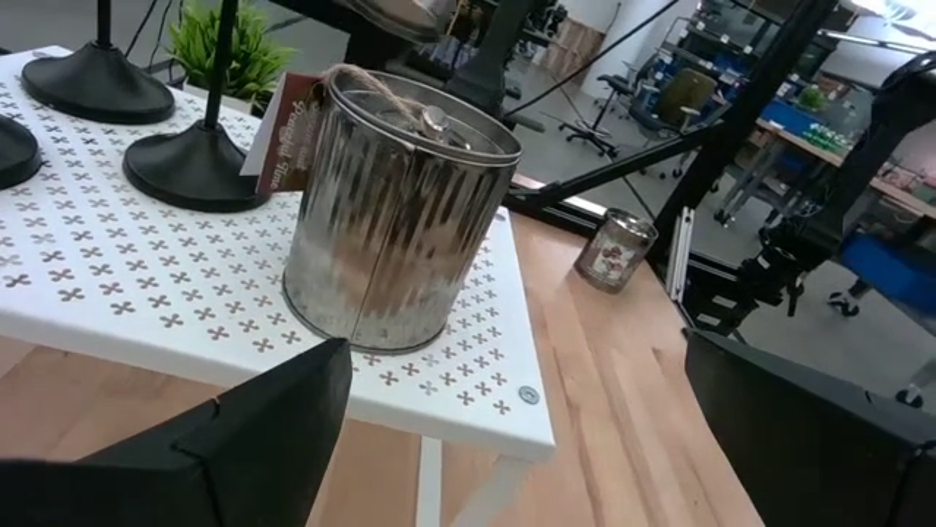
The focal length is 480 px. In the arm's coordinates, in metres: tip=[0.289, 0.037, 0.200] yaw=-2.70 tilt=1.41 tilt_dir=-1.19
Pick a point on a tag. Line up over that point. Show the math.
Tag: pixel (278, 160)
Spot straight below the gripper: (422, 523)
Error right in the image ≈ -0.087 m
Error up in the image ≈ 0.096 m
Image right, in the arm's axes = (cos(yaw), sin(yaw)) = (cos(-2.70), sin(-2.70)) = (-0.904, -0.427)
Image up, in the arm's axes = (-sin(yaw), cos(yaw)) = (0.427, -0.904)
Move = error right × image right + error up × image up = -0.087 × (-0.904, -0.427) + 0.096 × (0.427, -0.904) = (0.120, -0.050) m
Goal = tip + move = (0.289, 0.037) + (0.120, -0.050) = (0.409, -0.013) m
Length of the move = √(0.120² + (-0.050)²) = 0.130 m
Lined up already (within 0.02 m)? 0.130 ≥ 0.02, so no
